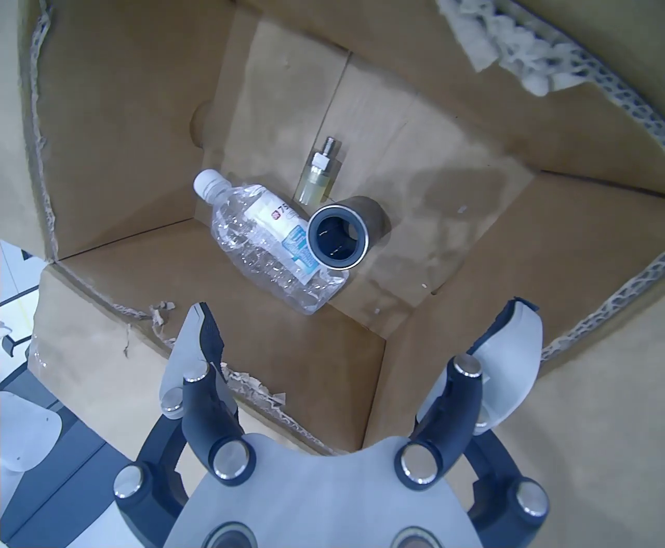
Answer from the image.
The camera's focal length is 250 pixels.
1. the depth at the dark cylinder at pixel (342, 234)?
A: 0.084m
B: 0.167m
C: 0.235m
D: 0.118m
C
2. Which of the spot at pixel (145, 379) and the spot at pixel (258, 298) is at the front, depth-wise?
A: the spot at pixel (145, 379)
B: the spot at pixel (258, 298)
A
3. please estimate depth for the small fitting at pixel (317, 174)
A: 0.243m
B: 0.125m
A
